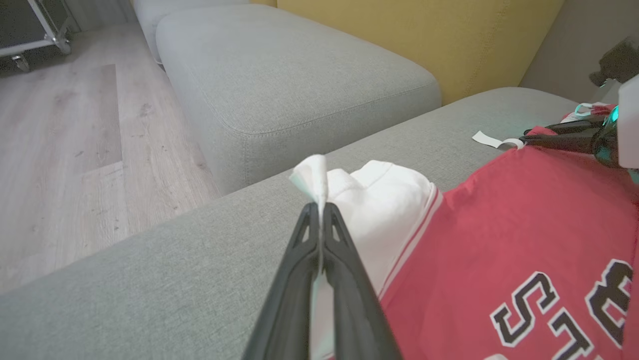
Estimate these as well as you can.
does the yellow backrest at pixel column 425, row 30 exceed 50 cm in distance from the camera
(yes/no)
yes
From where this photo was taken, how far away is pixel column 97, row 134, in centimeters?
approx. 97.4 cm
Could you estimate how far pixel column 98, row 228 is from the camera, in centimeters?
approx. 66.2 cm
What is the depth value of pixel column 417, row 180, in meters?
approx. 0.167 m
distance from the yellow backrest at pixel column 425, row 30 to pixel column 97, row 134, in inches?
approx. 49.6 in
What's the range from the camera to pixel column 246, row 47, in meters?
approx. 0.623 m
